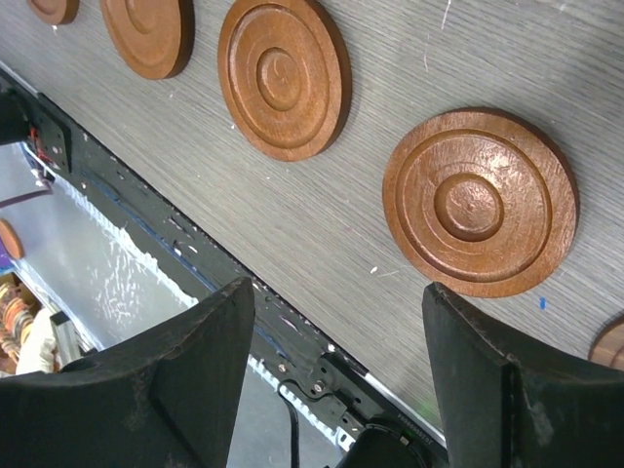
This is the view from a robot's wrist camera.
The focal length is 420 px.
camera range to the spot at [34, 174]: 655 mm
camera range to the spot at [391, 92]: 241 mm
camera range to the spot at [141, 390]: 71 mm
